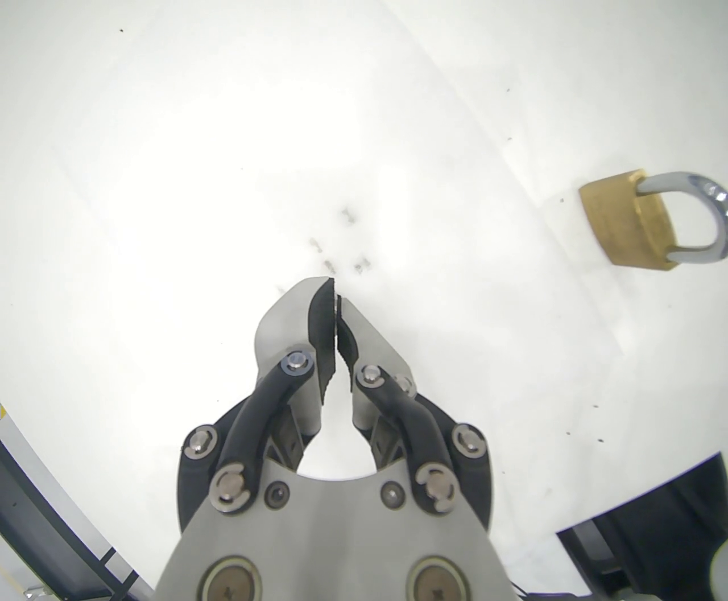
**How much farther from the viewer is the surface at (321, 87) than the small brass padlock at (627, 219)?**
2.6 centimetres.

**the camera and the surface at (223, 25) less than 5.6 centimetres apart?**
Nope.

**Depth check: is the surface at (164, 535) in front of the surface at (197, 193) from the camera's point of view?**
Nope.

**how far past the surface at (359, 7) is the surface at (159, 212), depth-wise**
3.1 centimetres.

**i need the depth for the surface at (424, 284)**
14.7 centimetres.

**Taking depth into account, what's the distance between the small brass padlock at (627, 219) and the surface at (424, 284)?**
9.2 centimetres.

